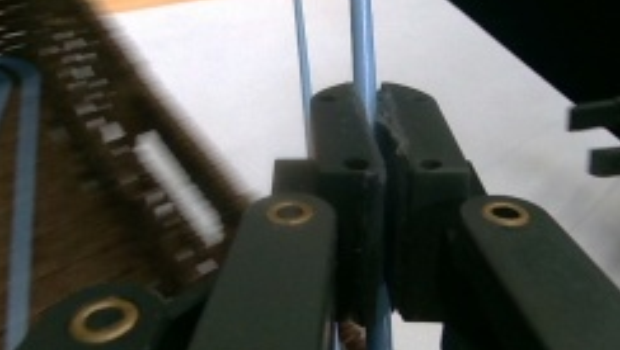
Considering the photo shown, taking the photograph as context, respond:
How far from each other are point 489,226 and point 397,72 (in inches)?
20.21

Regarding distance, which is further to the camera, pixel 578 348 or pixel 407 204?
pixel 407 204

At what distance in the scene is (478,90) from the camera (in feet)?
1.967

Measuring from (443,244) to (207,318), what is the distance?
0.042 metres

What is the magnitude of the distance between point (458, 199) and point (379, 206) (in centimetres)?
1.3

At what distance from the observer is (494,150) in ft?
1.761

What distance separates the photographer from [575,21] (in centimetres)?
100.2

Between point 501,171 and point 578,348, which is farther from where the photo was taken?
point 501,171

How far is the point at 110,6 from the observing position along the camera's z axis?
0.524 m

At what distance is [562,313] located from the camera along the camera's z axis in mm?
59

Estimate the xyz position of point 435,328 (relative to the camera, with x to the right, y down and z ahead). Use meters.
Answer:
(0.087, 0.106, 0.377)

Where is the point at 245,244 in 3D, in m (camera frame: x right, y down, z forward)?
(-0.008, 0.009, 0.073)

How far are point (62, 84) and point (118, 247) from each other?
112mm

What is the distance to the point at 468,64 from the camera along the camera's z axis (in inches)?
24.85

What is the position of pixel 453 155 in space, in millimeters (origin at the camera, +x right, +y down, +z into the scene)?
(24, -3, 91)

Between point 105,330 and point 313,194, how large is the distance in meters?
0.040

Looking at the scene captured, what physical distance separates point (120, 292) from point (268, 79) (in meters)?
0.441

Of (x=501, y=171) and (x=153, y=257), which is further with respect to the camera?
(x=501, y=171)

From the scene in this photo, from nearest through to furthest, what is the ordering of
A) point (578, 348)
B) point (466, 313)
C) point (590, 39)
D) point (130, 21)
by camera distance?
1. point (578, 348)
2. point (466, 313)
3. point (130, 21)
4. point (590, 39)

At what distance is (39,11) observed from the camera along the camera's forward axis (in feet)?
1.161

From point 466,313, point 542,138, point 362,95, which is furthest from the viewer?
point 542,138

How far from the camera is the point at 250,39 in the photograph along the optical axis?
20.78 inches

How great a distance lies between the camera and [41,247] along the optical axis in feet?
1.057
